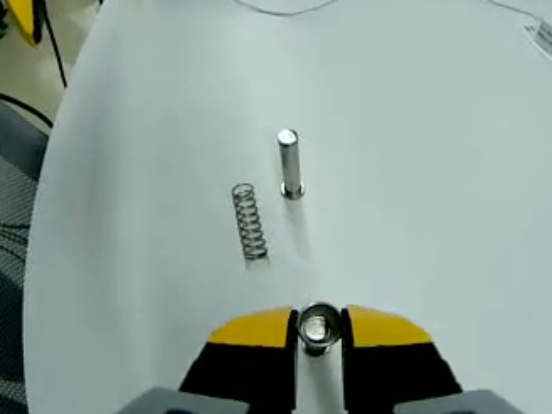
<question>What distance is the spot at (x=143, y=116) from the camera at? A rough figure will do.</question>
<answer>roughly 30 cm</answer>
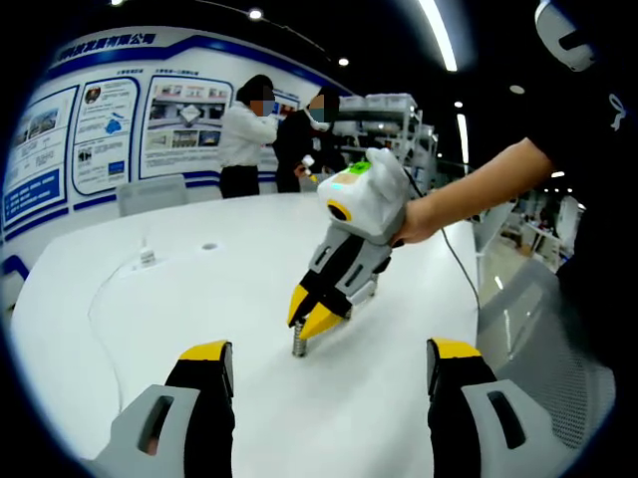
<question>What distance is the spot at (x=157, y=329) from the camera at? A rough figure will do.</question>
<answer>roughly 21 cm</answer>
